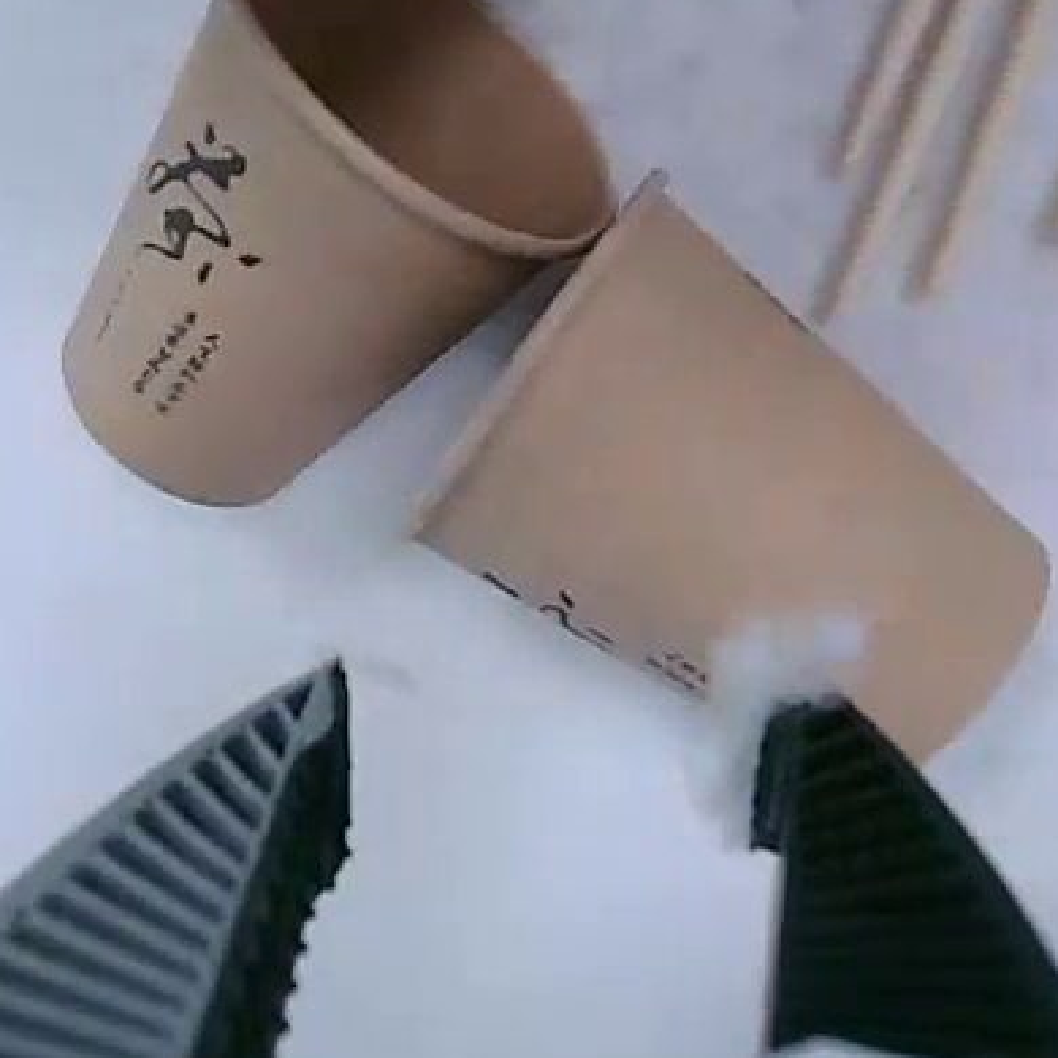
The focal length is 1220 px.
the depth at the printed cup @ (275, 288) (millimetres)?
184 mm.

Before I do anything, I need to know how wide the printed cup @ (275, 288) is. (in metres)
0.059 m.

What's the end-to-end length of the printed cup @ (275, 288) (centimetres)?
9.7 cm.

